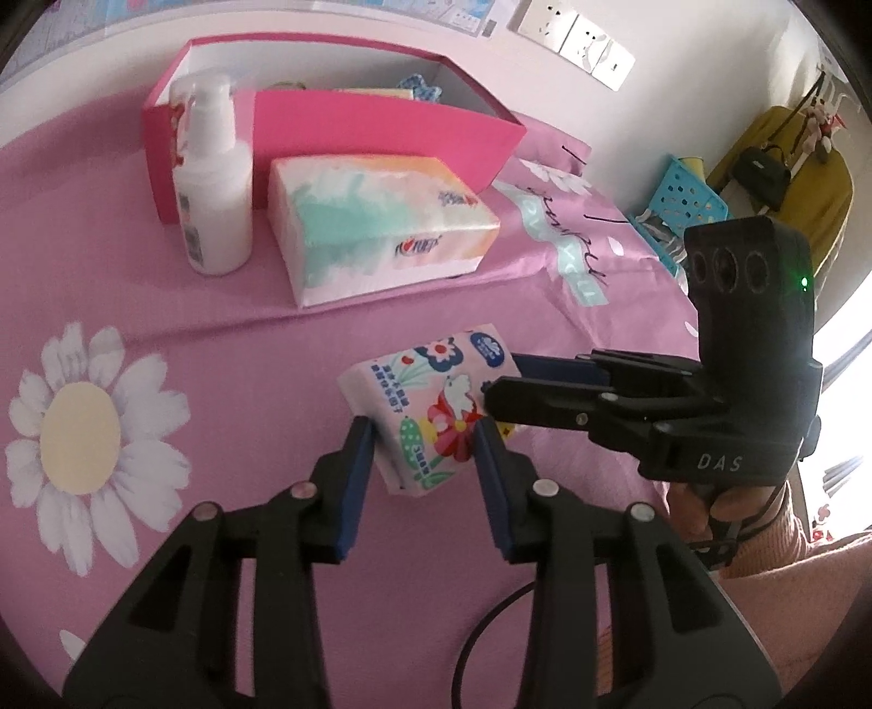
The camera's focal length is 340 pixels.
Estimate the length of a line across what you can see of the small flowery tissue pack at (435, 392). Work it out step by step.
True span ~ 4.9 cm
Opposite edges: (414, 347), (467, 462)
Apparent span = sqrt((467 - 414)**2 + (462 - 347)**2) = 127 px
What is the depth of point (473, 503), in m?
0.151
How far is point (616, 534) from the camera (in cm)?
6.1
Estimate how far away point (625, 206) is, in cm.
71.8
